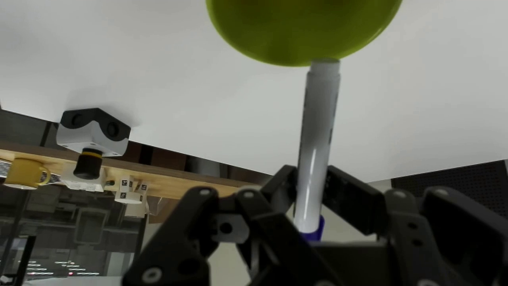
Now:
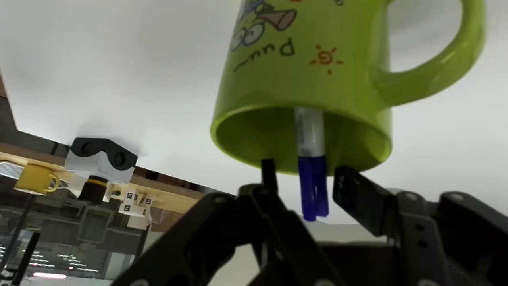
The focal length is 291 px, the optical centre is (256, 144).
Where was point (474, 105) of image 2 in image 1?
[464, 14]
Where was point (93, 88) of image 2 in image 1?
[79, 42]
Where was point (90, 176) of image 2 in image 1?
[84, 149]
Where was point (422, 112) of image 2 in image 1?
[414, 30]
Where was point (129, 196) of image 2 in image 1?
[124, 183]
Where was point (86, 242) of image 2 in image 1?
[83, 244]
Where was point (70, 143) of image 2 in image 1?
[58, 119]
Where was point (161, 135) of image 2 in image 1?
[154, 95]
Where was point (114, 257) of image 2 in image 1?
[113, 257]
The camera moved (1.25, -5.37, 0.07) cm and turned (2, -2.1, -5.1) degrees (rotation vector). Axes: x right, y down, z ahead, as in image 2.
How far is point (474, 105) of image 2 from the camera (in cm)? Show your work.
In image 1: (464, 14)
Lens distortion: small
Corrected for the turn = (464, 14) rotated by (-2, 2.1, 5.1) degrees = (488, 42)
Shift in y = 42 − 105 = -63 px
Pixels from centre = 42 − 144 = -102 px
Depth = (focal length × move down − pixels from centre × move ahead) / shift = (291 × (-5.37) − (-102) × 0.07) / (-63) = (-1562.67 − (-7.14)) / (-63) = -1555.53 / (-63) = 24.7 cm
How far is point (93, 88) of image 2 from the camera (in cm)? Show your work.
In image 1: (79, 42)
Lens distortion: small
Corrected for the turn = (79, 42) rotated by (-2, 2.1, 5.1) degrees = (104, 41)
Shift in y = 41 − 88 = -47 px
Pixels from centre = 41 − 144 = -103 px
Depth = (focal length × move down − pixels from centre × move ahead) / shift = (291 × (-5.37) − (-103) × 0.07) / (-47) = (-1562.67 − (-7.21)) / (-47) = -1555.46 / (-47) = 33.1 cm
